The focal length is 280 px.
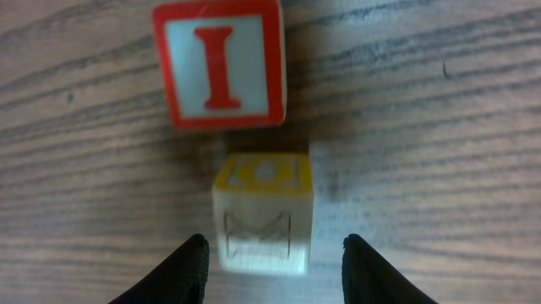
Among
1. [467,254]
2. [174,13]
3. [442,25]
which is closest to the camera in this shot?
[174,13]

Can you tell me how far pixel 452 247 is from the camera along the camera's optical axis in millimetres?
115

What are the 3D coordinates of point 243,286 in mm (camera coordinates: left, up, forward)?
(13, -65, 132)

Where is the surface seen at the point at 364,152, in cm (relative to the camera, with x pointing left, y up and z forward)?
(-3.5, 0.0, 10.2)

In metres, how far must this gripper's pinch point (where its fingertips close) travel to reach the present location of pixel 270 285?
0.046

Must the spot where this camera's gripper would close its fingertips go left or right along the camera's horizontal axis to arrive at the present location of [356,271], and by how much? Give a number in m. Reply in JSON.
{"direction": "right", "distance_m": 0.025}

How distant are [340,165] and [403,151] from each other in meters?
0.023

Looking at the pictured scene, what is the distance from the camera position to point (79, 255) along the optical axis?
0.437ft

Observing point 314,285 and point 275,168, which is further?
point 314,285

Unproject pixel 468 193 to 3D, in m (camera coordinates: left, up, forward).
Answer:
(-0.076, -0.016, 0.105)

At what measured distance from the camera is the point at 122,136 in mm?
107

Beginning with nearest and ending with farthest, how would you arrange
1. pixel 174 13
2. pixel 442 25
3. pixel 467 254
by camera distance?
pixel 174 13 < pixel 442 25 < pixel 467 254

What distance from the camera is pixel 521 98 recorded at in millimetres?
91

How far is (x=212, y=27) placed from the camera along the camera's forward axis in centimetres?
6.2

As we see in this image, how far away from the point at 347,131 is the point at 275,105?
0.042 m

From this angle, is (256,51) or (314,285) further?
(314,285)

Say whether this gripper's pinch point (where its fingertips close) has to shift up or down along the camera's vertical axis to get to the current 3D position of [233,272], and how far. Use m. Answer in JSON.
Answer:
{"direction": "down", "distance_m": 0.023}

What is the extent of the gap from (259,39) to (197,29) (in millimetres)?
14

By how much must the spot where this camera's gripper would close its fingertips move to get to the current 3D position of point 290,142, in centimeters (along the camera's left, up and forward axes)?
(-0.8, 3.8, 0.8)

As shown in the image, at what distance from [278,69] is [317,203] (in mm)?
65

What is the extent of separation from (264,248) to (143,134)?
0.210 feet

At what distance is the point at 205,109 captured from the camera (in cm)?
6.9

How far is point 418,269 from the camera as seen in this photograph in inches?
4.74

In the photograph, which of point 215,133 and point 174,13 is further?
point 215,133

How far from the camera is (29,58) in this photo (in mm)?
99

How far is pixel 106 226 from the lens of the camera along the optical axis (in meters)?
0.125

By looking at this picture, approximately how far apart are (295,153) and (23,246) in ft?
0.465
